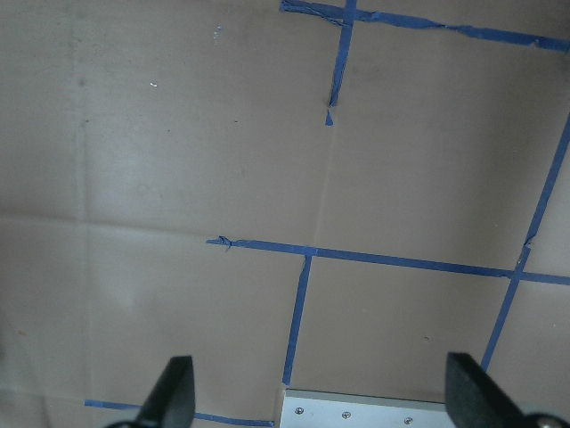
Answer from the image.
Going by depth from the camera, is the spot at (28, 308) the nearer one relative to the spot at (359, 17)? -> No
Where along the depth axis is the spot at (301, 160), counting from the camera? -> Approx. 42.6 centimeters
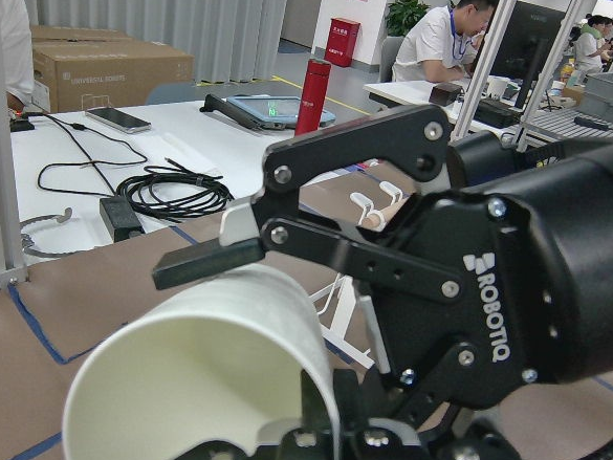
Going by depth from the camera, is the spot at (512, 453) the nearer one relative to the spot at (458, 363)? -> Yes
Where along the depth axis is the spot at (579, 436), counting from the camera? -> Approx. 52.7 centimeters
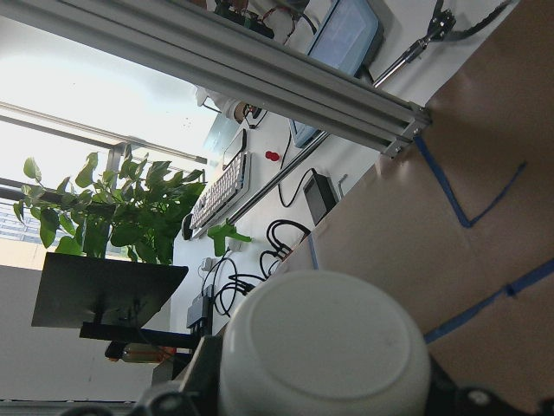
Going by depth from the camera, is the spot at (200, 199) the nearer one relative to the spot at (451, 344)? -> No
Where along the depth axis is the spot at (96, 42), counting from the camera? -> Approx. 34.8 centimeters
